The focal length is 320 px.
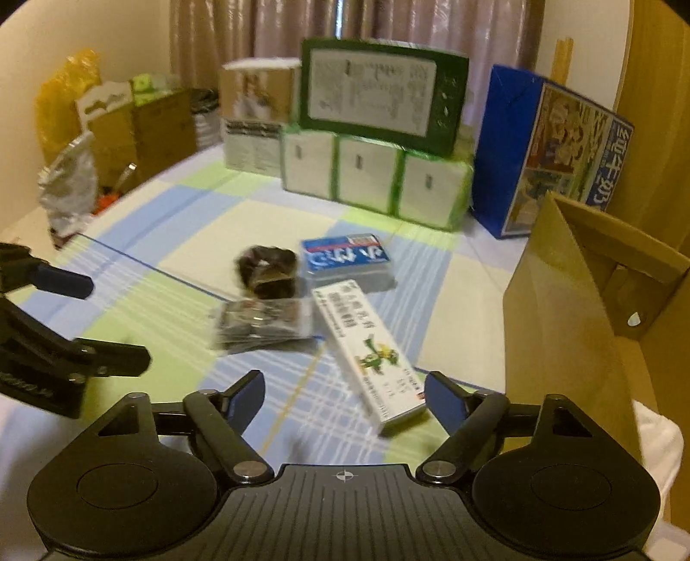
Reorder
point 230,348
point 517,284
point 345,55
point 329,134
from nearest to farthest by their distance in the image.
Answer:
point 230,348, point 517,284, point 345,55, point 329,134

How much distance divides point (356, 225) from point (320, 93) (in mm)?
178

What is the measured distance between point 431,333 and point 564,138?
31.9 centimetres

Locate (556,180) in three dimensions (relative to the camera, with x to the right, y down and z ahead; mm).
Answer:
(293, -163, 355)

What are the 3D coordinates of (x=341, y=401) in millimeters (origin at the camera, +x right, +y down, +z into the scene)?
(-2, 75, 228)

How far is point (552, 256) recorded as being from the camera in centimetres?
19.7

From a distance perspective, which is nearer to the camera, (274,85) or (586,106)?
(586,106)

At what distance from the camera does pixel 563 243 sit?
0.180 m

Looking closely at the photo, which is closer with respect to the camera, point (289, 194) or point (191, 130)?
point (289, 194)

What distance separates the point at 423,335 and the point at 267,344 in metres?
0.134

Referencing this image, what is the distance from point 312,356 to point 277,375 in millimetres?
33

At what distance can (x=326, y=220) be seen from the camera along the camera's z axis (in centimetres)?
40.3

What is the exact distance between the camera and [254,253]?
0.291 m

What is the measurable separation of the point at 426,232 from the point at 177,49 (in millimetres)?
1893

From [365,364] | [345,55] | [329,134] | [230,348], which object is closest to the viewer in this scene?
[365,364]

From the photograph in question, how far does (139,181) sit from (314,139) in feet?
3.091

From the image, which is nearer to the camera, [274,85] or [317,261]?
[317,261]

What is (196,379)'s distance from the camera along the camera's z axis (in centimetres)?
22.9

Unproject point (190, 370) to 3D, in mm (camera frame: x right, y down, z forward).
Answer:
(-123, 57, 234)

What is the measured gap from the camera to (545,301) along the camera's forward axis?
0.198 metres

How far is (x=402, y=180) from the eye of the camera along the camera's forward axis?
1.249 ft

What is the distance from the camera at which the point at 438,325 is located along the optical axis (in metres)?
0.287

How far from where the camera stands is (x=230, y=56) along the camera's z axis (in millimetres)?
1190
